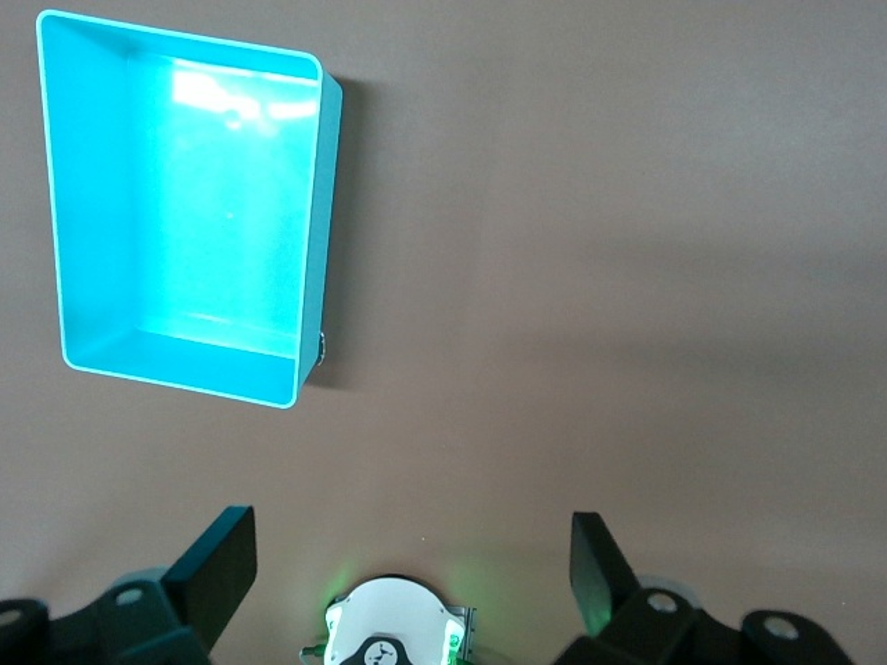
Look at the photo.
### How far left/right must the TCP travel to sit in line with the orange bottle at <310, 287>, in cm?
Not visible.

